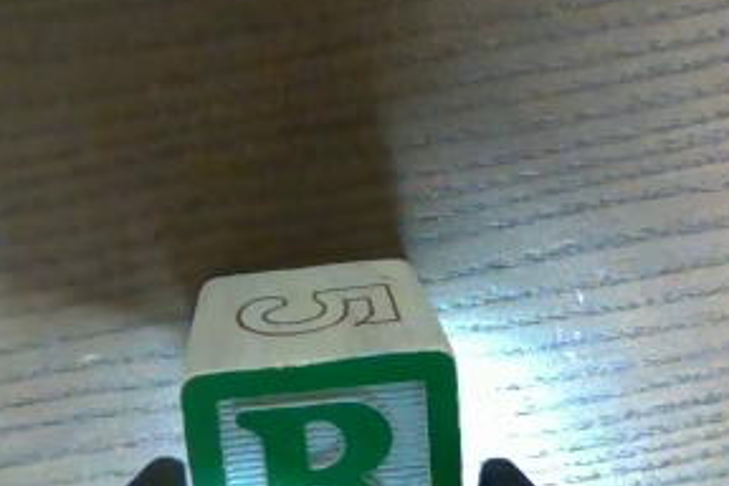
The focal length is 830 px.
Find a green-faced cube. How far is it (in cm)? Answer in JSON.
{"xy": [320, 393], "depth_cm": 8.9}
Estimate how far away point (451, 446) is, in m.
0.091
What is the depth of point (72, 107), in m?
0.108
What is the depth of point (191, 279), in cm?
11.6
